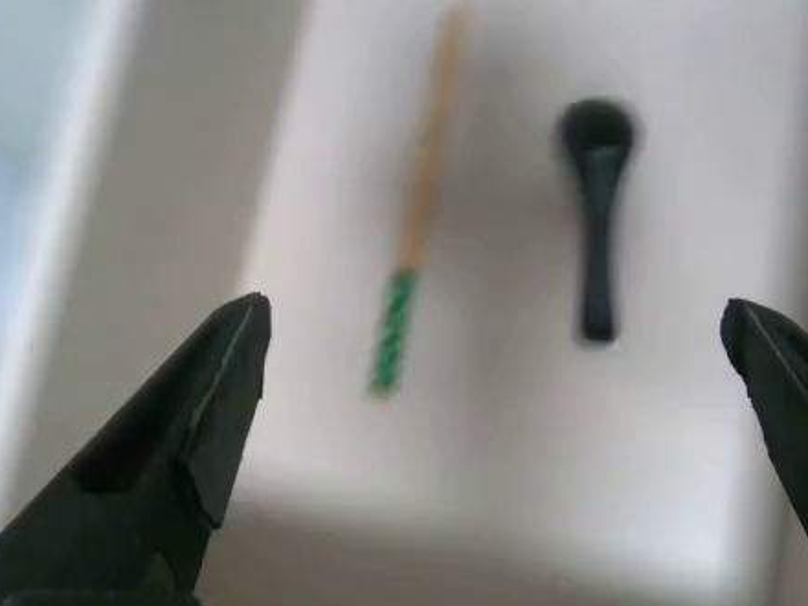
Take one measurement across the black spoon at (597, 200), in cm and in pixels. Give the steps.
True span ≈ 14.3 cm
Edges: (597, 100), (597, 342)
Span in pixels = 342 - 100 = 242 px
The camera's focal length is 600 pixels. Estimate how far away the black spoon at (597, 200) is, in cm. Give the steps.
Distance = focal length × true span / span in pixels = 600 × 14.3 / 242 = 35.5 cm
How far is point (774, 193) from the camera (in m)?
0.361
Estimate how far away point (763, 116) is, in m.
0.361
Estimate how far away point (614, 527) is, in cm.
33.6
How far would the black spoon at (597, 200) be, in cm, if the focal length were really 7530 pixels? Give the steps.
Distance = focal length × true span / span in pixels = 7530 × 14.3 / 242 = 445.0 cm
